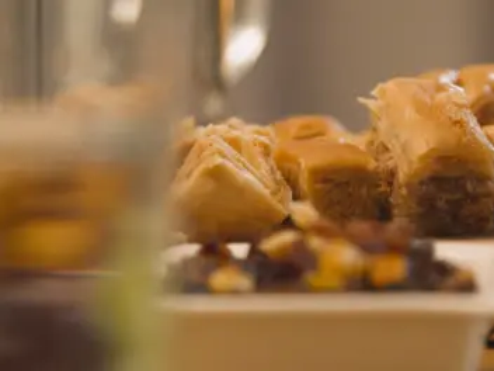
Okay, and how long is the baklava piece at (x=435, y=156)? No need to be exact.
5 cm
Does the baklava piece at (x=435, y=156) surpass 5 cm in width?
no
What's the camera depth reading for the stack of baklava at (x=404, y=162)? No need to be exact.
57 cm
